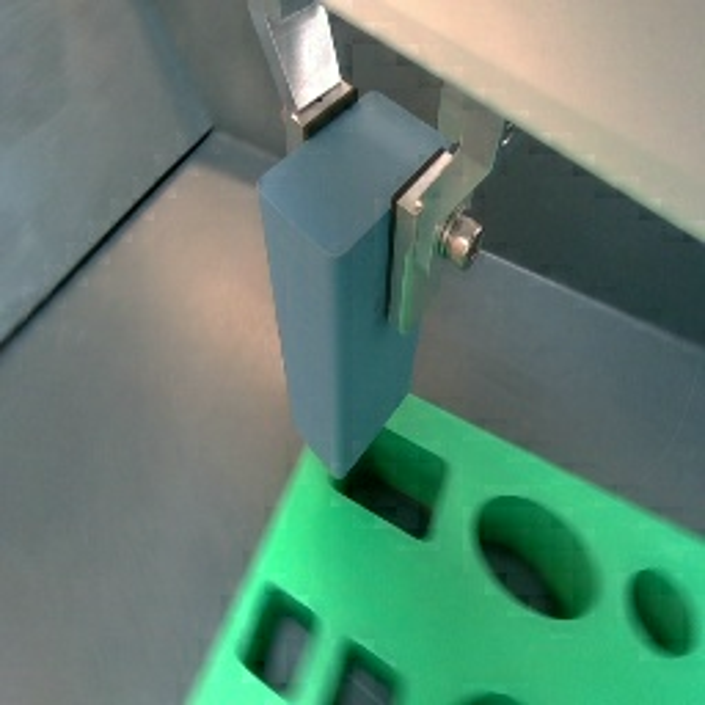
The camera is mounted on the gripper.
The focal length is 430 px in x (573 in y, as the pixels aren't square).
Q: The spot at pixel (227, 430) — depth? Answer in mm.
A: 286
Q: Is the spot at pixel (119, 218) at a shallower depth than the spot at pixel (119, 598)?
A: no
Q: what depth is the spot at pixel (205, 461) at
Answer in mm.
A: 276
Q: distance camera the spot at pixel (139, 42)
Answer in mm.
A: 401
